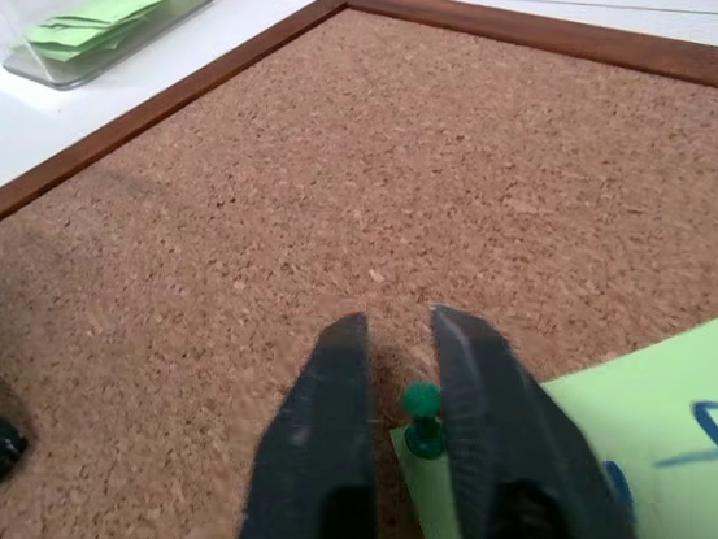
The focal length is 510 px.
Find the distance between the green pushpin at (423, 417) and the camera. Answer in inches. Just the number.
3.5
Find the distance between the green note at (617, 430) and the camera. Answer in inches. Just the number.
3.6
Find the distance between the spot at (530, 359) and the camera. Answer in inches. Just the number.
4.1
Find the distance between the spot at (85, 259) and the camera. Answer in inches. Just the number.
6.0
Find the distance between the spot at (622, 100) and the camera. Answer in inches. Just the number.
6.1
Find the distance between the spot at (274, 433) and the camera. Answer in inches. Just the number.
2.6
